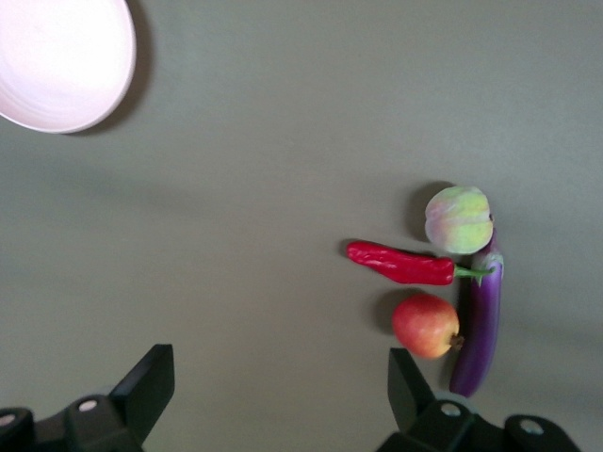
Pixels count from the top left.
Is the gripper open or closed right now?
The gripper is open.
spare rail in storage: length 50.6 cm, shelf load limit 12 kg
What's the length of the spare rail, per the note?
50.6 cm
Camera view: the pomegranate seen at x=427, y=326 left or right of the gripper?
right
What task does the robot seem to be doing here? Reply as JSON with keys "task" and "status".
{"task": "likely picking up produce items, possibly to place in the dish", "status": "nothing grasped yet"}
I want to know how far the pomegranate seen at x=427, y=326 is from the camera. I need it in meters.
0.428
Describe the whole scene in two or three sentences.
A plain grey surface is seen from above, with a pale pinkish dish partly cut off at the top left. On the right is a cluster of produce: a long purple eggplant, a red chili pepper, a round red fruit and a pale green and pink round item that looks like a peach. Two black gripper fingers come in from the bottom edge.
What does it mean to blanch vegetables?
Boil briefly, then chill in ice water.
